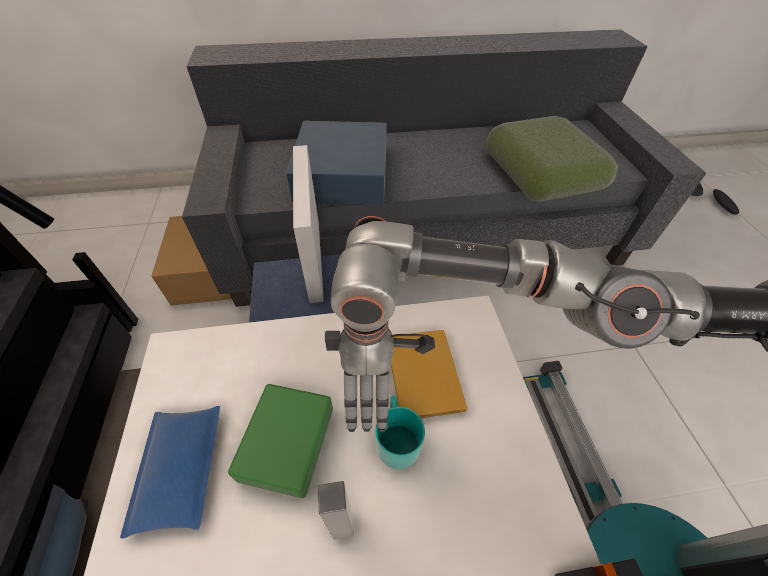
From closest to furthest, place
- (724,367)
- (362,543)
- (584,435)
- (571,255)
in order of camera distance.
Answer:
(571,255)
(362,543)
(584,435)
(724,367)

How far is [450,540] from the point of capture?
67.5 cm

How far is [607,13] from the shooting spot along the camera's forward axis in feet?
7.182

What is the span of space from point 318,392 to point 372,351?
382 mm

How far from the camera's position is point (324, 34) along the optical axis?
6.756ft

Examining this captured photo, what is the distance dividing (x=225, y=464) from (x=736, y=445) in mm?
1863

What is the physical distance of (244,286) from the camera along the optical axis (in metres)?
1.725

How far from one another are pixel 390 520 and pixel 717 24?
3.242m

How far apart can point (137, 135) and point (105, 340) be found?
136.1cm

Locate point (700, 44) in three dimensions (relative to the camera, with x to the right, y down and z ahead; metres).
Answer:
(1.949, -1.500, 2.402)

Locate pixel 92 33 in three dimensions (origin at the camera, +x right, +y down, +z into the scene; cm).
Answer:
(-142.6, -124.5, 190.8)

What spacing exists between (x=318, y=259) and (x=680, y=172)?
5.054 ft

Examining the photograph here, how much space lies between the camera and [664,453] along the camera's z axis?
1.494m

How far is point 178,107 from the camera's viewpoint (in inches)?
87.56

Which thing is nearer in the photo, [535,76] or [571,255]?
[571,255]

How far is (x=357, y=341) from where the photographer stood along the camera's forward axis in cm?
50.4

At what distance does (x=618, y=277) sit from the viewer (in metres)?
0.472

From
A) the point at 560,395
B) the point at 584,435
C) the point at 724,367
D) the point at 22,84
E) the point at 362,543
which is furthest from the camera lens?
the point at 22,84

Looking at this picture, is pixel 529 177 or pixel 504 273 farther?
pixel 529 177

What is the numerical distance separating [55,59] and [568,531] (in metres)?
2.837

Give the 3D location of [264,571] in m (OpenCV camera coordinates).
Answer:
(-0.197, 0.468, 0.644)

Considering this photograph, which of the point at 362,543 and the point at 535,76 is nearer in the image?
the point at 362,543

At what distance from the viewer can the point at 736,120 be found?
2871 mm
